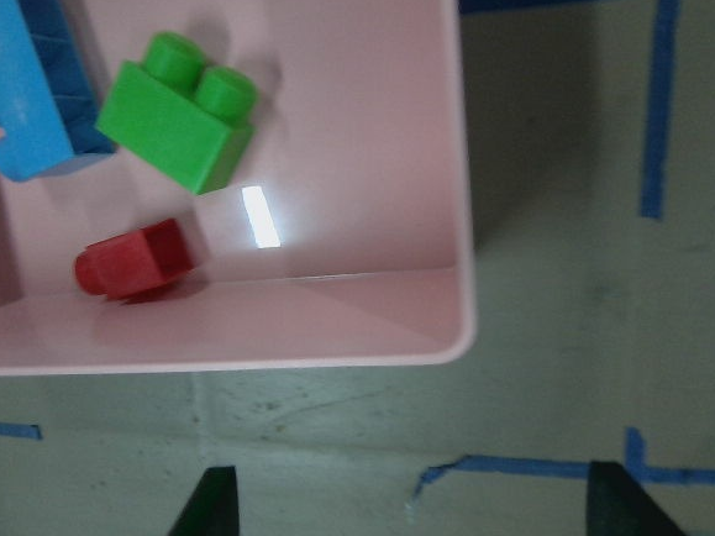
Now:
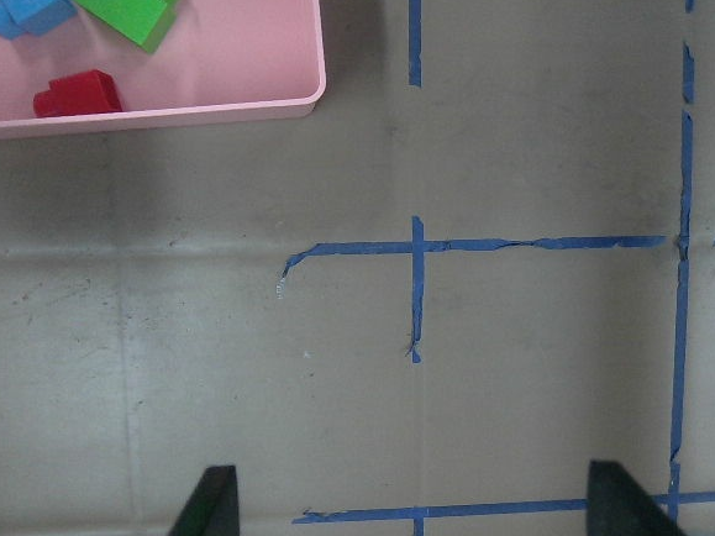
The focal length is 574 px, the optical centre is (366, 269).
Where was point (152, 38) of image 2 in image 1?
[214, 178]
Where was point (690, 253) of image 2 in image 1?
out of view
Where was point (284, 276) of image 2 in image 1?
[417, 493]
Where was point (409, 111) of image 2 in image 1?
[631, 264]
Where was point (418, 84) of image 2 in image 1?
[656, 216]
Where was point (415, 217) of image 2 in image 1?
[631, 430]
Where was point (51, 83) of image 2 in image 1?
[87, 248]
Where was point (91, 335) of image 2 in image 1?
hidden
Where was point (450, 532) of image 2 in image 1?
out of view
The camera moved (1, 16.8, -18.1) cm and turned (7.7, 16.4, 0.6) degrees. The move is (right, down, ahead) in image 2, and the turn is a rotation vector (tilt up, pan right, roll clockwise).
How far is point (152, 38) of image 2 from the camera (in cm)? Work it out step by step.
Same point in image 1: (214, 178)
Lens distortion: small
Without the rotation = (214, 178) rotated by (-7.7, -16.4, -0.6) degrees = (21, 252)
Disparity in y = 252 - 38 = 214 px
Pixels from centre = 252 - 269 = -17 px
Depth = (focal length * move down - pixels from centre * move ahead) / disparity = (574 * 16.8 - (-17) * (-18.1)) / 214 = (9643.2 - 307.7) / 214 = 9335.5 / 214 = 43.6 cm
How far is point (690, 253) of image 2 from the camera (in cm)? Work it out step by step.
Same point in image 1: out of view, so can't triangulate
Depth: about 51.1 cm
